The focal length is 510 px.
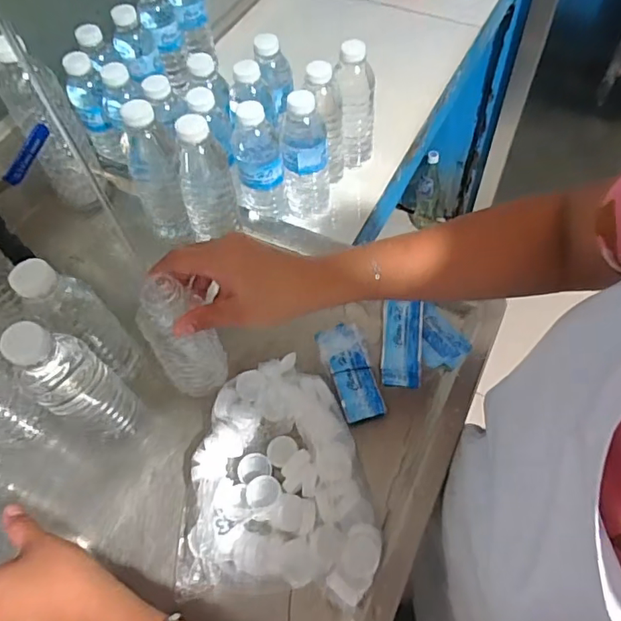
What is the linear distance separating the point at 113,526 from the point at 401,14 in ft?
3.10

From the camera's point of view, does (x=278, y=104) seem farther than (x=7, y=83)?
Yes

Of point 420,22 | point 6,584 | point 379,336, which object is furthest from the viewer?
point 420,22

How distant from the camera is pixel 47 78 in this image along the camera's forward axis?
0.56m

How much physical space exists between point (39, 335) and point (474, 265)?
336mm

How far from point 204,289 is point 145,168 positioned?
18.2 centimetres

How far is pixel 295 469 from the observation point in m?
0.48

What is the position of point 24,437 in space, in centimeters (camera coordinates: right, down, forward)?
(-28.4, 12.7, 52.0)

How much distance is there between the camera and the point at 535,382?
308 mm

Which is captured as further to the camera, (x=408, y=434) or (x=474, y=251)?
(x=408, y=434)

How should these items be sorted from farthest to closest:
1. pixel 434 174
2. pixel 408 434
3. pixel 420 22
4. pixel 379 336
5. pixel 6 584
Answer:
pixel 434 174
pixel 420 22
pixel 379 336
pixel 408 434
pixel 6 584

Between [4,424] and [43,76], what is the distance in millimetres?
363

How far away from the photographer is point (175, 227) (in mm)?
622

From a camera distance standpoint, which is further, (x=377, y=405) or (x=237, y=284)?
(x=377, y=405)

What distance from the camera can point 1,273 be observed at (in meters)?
0.54

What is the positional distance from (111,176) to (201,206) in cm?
22.3

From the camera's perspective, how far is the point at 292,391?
501 mm

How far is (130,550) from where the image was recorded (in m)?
0.47

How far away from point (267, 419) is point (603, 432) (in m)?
0.35

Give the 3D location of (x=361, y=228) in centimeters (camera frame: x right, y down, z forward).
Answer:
(7.2, -11.2, 70.0)

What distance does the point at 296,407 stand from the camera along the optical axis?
0.49 m

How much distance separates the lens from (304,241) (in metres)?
0.63

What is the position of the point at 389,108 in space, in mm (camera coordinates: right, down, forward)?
(167, -417, 1068)
